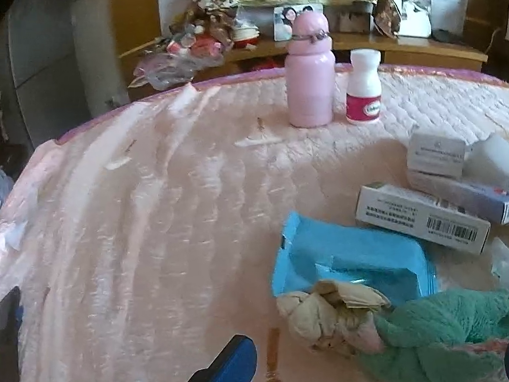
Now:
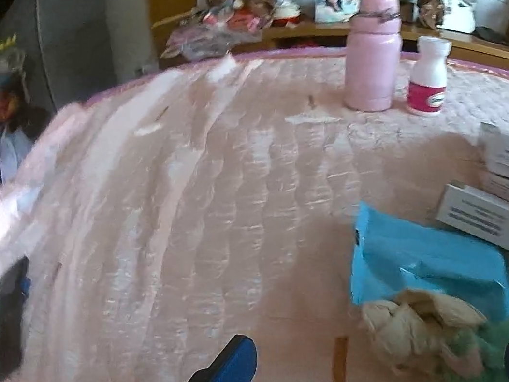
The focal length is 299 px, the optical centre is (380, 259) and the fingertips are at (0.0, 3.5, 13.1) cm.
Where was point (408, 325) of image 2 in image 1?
[315, 310]
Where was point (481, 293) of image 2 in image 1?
[394, 280]
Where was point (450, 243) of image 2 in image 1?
[367, 238]
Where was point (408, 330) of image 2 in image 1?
[315, 314]
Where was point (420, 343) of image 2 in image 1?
[328, 326]
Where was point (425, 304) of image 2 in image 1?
[331, 292]
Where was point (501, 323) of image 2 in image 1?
[405, 305]
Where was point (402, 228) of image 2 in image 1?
[325, 230]
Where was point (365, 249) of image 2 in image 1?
[291, 251]
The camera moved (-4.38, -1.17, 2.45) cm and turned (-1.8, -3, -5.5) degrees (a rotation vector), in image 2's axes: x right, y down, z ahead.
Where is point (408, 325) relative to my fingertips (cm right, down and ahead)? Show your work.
Match in image 1: (315, 310)
Lens distortion: small
With the camera's turn undone = (315, 310) rotated by (1.8, 3, 5.5) degrees = (327, 294)
Parallax in x = 327 - 408 = -81 px
Pixels from centre = 327 - 380 = -53 px
Depth = (focal length × move right - pixels from centre × move ahead) / parallax = (299 × (-4.38) - (-53) × 2.45) / (-81) = (-1309.62 - (-129.85)) / (-81) = -1179.77 / (-81) = 14.6 cm
Right of the camera = (x - centre x) × depth / focal length = (408 - 380) × 14.6 / 299 = 1.4 cm
Down from the camera = (y - centre y) × depth / focal length = (325 - 259) × 14.6 / 299 = 3.2 cm
From the fingertips = (right, down, depth) - fingertips = (1.4, 3.2, 14.6) - (0.0, 3.5, 13.1) = (1.4, -0.3, 1.5) cm
Would closing now pinch that exact spot? no
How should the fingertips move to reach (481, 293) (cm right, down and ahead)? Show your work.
Match in image 1: (394, 280)
Lens distortion: small
With the camera's turn undone = (394, 280) rotated by (1.8, 3, 5.5) degrees = (408, 273)
Parallax in x = 408 - 481 = -73 px
Pixels from centre = 408 - 380 = 28 px
Depth = (focal length × move right - pixels from centre × move ahead) / parallax = (299 × (-4.38) - 28 × 2.45) / (-73) = (-1309.62 - 68.6) / (-73) = -1378.22 / (-73) = 18.9 cm
Right of the camera ≈ 6.7 cm
Down from the camera ≈ 2.3 cm
From the fingertips = (right, down, depth) - fingertips = (6.7, 2.3, 18.9) - (0.0, 3.5, 13.1) = (6.7, -1.2, 5.8) cm
Would closing now pinch that exact spot? no
